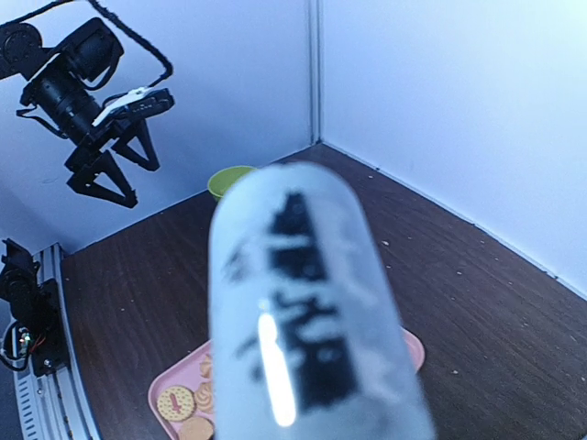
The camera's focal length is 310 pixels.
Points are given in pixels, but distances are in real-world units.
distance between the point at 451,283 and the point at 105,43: 0.594 metres
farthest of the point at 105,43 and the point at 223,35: the point at 223,35
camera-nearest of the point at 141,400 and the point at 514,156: the point at 141,400
